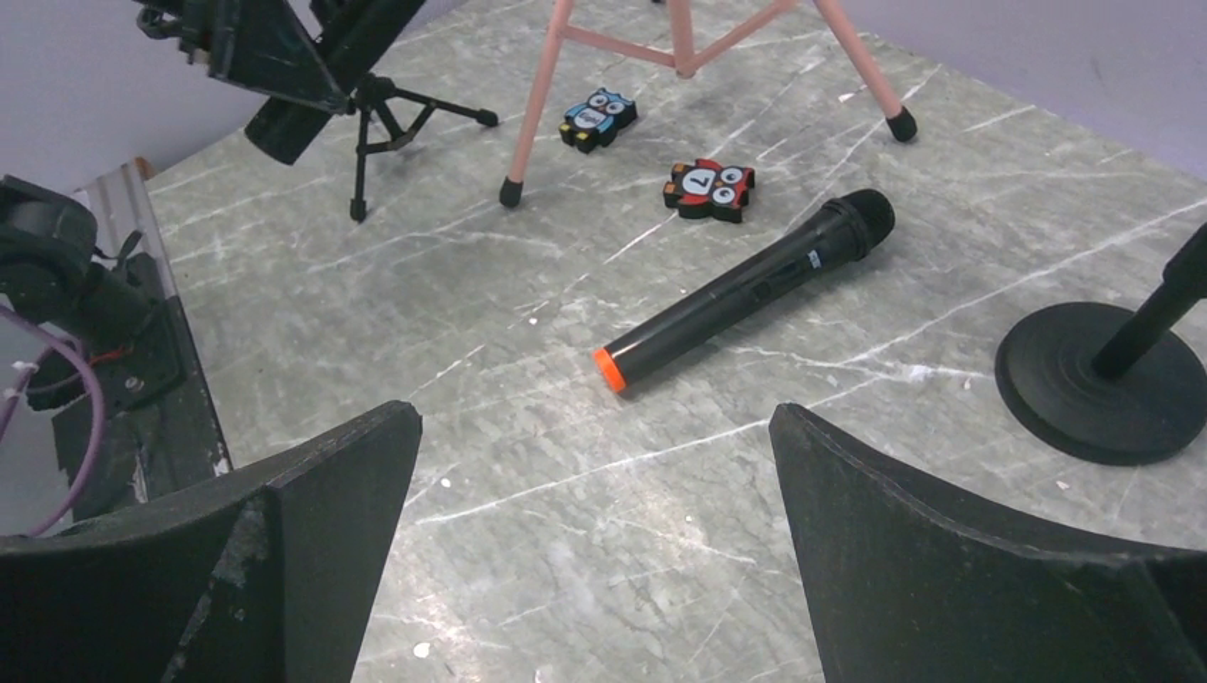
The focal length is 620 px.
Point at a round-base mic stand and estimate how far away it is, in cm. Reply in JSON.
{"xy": [1099, 373], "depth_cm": 37.0}
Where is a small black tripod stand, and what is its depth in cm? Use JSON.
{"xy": [370, 103], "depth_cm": 59.2}
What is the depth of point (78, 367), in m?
0.52
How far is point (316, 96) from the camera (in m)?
0.43
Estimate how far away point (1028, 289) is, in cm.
43.0
